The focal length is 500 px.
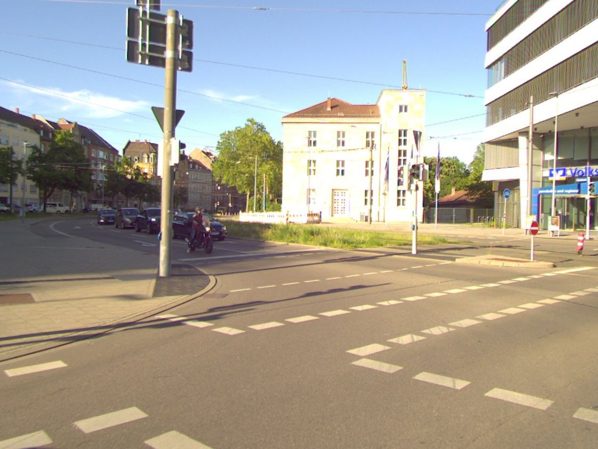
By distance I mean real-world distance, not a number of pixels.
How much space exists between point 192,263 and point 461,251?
10.1 meters

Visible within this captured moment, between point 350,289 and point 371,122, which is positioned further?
point 371,122

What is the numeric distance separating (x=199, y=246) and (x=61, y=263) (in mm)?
6604

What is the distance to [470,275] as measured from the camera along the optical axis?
1246cm

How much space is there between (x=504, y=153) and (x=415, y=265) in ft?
129

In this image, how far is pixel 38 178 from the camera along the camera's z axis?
2740 inches

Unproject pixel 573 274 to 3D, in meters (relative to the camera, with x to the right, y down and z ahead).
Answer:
(6.68, 1.16, 12.69)

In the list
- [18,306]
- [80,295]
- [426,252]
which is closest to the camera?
[18,306]

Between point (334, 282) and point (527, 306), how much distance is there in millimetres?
4048

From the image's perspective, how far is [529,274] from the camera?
1253cm

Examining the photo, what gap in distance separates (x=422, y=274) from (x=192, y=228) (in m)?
10.2

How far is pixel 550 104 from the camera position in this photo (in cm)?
3874

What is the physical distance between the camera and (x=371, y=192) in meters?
53.1

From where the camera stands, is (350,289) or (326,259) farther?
(326,259)

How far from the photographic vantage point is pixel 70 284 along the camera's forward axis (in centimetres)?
1004

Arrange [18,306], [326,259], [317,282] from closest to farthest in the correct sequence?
[18,306] → [317,282] → [326,259]

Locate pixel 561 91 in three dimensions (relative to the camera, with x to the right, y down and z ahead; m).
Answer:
(16.29, -7.94, 32.11)

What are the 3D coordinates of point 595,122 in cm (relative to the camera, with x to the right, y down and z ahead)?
(2338, -779, 4114)

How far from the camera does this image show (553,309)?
26.7 ft

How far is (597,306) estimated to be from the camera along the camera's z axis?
27.6 feet

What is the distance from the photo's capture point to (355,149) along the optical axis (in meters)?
62.6

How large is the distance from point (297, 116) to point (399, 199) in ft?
52.5

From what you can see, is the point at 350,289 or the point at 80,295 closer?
the point at 80,295
